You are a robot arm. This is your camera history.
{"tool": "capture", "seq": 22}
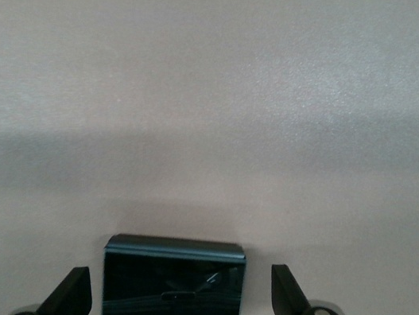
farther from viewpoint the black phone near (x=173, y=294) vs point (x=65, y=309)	The black phone near (x=173, y=294)
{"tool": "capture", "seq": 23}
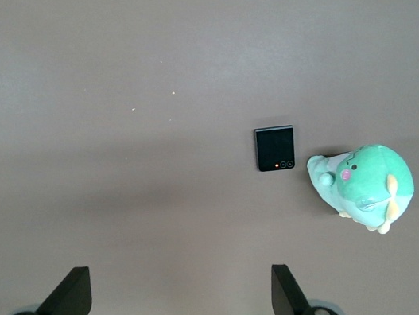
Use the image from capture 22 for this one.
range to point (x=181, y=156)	17 cm
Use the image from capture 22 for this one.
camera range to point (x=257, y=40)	16 cm
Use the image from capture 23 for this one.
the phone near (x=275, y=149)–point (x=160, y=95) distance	24 cm
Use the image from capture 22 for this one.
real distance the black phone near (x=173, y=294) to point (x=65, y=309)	6 cm
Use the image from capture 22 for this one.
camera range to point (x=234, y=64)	16 cm
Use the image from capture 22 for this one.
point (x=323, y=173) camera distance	17 cm
